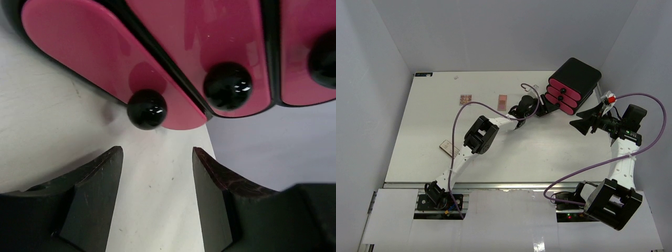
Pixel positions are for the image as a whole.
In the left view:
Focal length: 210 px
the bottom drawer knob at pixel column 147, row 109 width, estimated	2.8cm
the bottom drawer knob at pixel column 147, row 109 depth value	14.2cm
